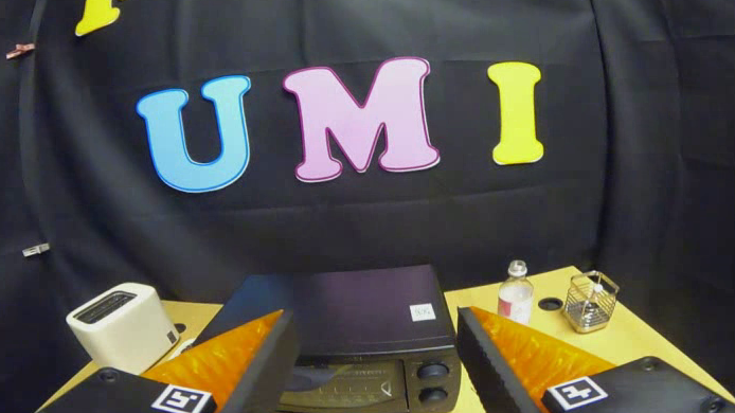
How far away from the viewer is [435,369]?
351 mm

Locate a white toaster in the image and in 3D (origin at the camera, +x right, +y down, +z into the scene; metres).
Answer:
(121, 324), at (-0.440, 0.258, 0.474)

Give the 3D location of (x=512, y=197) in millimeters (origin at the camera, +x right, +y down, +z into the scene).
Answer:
(402, -23, 908)

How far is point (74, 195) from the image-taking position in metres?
0.733

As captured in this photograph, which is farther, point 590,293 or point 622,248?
point 622,248

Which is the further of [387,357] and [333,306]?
[333,306]

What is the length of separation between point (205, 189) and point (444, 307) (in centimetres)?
65.2

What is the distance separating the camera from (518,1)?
2.553ft

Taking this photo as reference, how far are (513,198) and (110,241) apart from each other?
1.150 meters

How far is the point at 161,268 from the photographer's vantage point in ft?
2.694

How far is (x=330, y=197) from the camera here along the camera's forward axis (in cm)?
84.4

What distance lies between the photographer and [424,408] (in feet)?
1.260

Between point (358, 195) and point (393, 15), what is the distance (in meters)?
0.540

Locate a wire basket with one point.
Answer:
(591, 301)

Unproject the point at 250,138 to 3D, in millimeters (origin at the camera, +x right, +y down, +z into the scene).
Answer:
(-282, -184, 786)

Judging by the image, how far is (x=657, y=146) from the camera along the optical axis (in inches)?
30.70

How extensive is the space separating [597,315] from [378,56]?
82.5 centimetres

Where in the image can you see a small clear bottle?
[516,295]

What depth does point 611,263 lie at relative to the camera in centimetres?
96.8

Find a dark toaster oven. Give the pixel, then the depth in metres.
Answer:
(361, 346), 0.366 metres

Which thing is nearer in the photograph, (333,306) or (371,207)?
(333,306)
